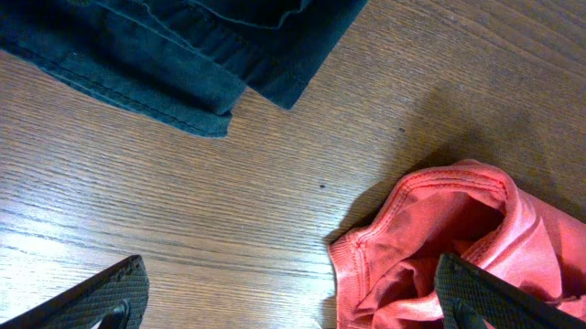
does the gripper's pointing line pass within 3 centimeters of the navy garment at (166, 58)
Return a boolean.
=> False
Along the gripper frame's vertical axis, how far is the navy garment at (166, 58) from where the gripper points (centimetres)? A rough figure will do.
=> It's 6 centimeters up.
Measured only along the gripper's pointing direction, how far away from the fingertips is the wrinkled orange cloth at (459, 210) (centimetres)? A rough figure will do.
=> 7 centimeters from the fingertips.
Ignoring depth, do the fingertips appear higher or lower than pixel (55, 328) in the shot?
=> In the shot, the fingertips appear higher than pixel (55, 328).
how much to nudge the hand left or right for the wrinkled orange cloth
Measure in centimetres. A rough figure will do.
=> Something like 9 centimeters to the right.
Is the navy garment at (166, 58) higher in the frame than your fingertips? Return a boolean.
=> True.
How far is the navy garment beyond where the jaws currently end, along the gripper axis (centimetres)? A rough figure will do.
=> 3 centimeters in the pointing direction.
